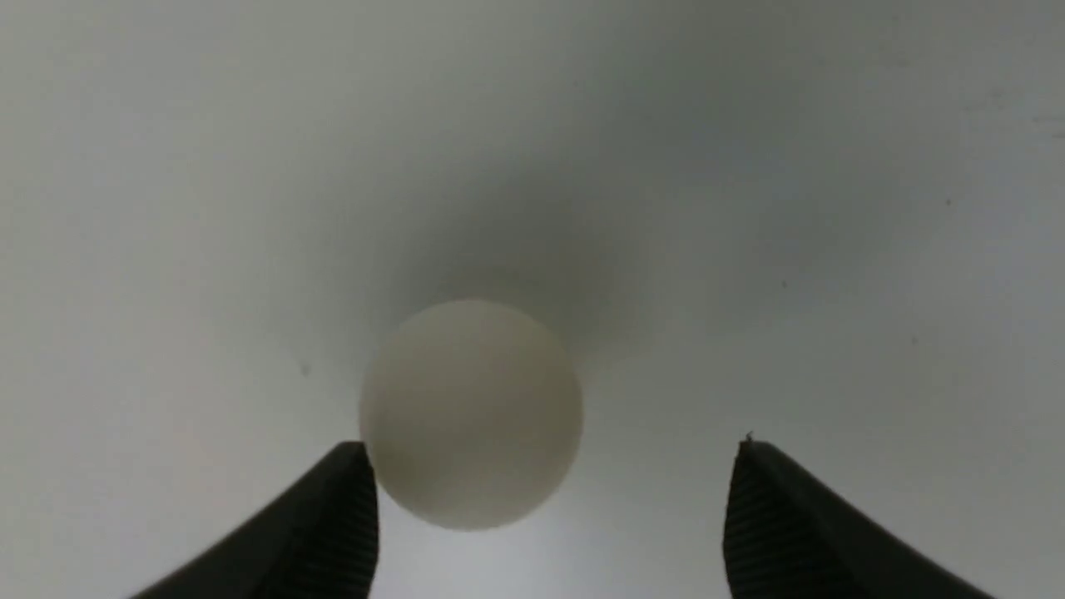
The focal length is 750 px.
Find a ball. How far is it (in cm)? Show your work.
Location: (471, 413)
Edges: (359, 414), (582, 414)
Size in pixels = 582 - 359 = 223 px
Physical size: about 3.8 cm
Distance = focal length * physical size / size in pixels = 750 * 3.8 / 223 = 12.8 cm
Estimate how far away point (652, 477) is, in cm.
15.3
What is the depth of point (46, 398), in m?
0.157
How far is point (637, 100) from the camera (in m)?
0.146
